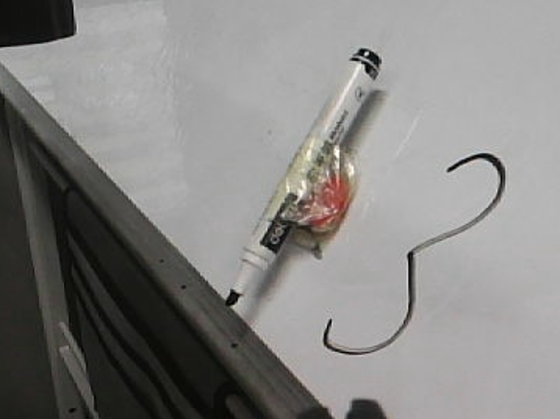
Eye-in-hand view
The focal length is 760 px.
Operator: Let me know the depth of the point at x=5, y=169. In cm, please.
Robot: 105.0 cm
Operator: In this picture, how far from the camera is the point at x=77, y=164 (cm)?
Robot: 57.4 cm
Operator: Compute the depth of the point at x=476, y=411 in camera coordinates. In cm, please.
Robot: 25.3 cm
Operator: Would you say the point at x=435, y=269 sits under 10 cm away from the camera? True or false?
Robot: false
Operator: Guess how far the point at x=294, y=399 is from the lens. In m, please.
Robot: 0.310 m
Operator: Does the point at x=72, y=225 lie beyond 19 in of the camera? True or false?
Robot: true
